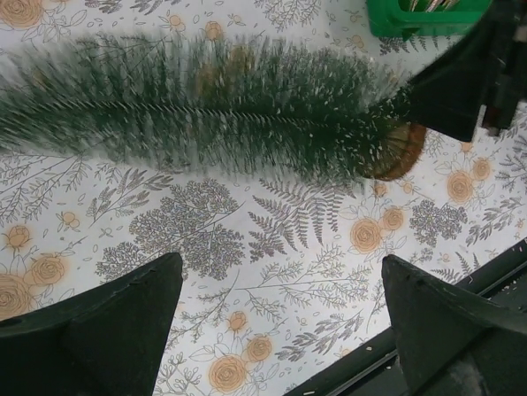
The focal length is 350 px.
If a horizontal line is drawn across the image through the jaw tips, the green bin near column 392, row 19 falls above it.
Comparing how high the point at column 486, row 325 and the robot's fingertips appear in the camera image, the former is lower.
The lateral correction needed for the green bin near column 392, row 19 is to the right.
